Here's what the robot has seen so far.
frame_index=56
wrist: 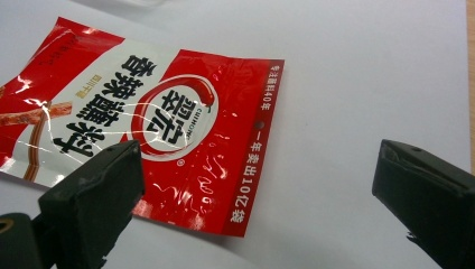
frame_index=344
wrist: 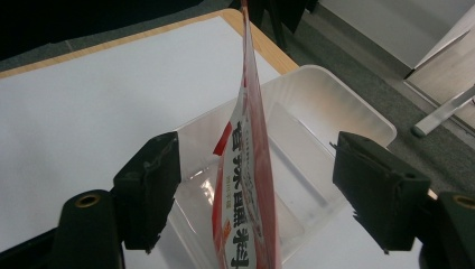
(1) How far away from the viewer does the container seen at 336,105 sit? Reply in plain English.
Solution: I'd estimate 0.299 meters.
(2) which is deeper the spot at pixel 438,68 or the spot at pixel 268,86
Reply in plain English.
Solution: The spot at pixel 438,68 is deeper.
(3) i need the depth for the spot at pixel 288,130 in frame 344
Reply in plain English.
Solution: The camera is 0.302 meters from the spot at pixel 288,130 in frame 344.
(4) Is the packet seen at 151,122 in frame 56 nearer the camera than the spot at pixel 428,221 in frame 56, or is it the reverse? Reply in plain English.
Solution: The spot at pixel 428,221 in frame 56, by the look of it.
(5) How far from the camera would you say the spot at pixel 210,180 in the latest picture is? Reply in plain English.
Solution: Roughly 0.295 meters.
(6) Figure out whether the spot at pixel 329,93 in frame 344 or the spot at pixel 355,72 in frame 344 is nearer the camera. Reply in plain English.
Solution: The nearer one is the spot at pixel 329,93 in frame 344.
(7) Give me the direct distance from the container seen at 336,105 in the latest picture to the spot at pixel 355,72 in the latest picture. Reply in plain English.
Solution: Roughly 1.329 meters.
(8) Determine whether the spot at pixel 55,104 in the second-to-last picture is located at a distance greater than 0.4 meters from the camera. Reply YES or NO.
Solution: NO
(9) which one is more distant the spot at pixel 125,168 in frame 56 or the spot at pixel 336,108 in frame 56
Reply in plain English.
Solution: The spot at pixel 336,108 in frame 56.
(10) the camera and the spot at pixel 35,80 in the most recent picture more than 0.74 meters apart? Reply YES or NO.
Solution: NO
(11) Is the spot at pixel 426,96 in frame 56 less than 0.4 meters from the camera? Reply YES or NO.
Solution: YES
